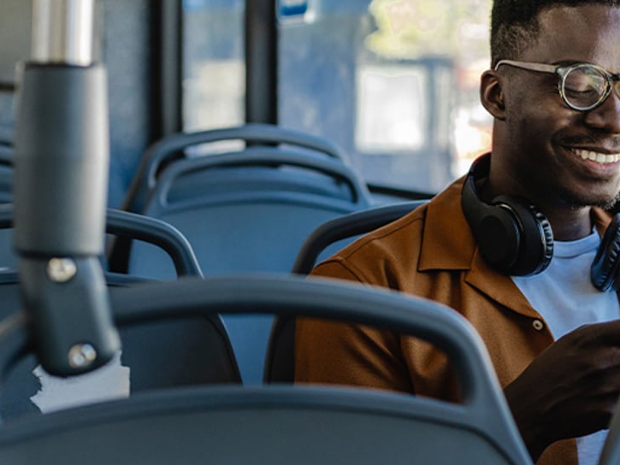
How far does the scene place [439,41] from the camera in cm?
364

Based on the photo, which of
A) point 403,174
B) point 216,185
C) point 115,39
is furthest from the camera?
point 115,39

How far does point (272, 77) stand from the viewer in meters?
4.49

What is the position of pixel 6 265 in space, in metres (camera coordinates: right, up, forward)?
(-0.59, -0.06, 2.39)

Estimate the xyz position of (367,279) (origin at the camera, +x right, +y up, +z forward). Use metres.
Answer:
(0.08, -0.06, 1.60)

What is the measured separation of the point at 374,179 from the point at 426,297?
2.44m

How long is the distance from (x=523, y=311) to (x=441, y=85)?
219cm

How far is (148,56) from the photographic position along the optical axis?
17.1 ft

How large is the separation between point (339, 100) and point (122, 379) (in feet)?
9.66

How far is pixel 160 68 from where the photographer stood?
517 cm

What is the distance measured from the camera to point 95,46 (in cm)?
490

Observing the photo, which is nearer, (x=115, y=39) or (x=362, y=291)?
(x=362, y=291)

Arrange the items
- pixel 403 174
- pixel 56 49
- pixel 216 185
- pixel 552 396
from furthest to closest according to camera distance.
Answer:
pixel 403 174
pixel 216 185
pixel 552 396
pixel 56 49

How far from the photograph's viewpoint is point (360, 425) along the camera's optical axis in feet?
2.79

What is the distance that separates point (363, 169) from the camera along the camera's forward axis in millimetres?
4162

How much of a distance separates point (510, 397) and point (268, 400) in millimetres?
612

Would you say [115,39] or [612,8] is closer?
[612,8]

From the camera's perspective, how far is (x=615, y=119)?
1.62 m

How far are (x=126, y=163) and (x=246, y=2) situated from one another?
1.11 meters

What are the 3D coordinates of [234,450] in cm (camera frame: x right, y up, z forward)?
(-5, -15, 84)

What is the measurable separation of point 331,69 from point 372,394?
3.52m

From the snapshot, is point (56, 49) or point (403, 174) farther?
point (403, 174)

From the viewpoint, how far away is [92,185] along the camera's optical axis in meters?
0.82
